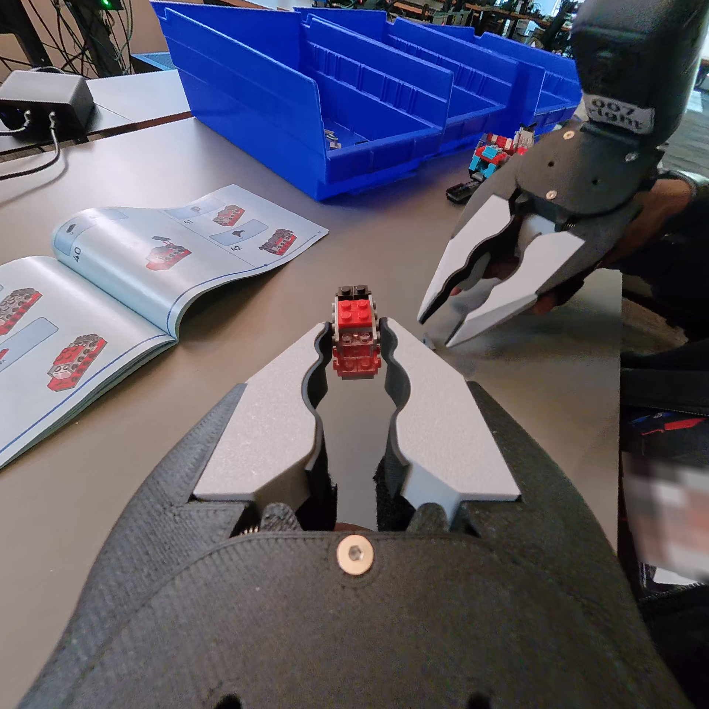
Give me the range from the camera to the surface at (98, 131). [cm] Answer in a sentence.
The picture puts the surface at (98, 131) at a depth of 35.3 cm.
How far is the surface at (532, 357) located from the surface at (432, 139), in cm? Reply in plain English.
Straight-line distance, the surface at (532, 357) to the surface at (432, 139): 30.6 cm.
I wonder if the surface at (314, 72) is further away from the camera than the surface at (532, 357). Write 1 for yes and 0 for no.
1
Is the surface at (432, 139) or is the surface at (683, 33) the farther one from the camera? Answer in a sentence.
Comparing the surface at (683, 33) and the surface at (432, 139), the more distant object is the surface at (432, 139).
Tell me how far into the scene the surface at (49, 389) sits, measured from the camera. [cm] Answer in a sentence.
The distance between the lens and the surface at (49, 389) is 16.3 cm.
How much is the distance from the surface at (314, 72) to the surface at (683, 33), in cm? Answer in a sentence.
The distance separating the surface at (314, 72) and the surface at (683, 33) is roughly 49.9 cm.
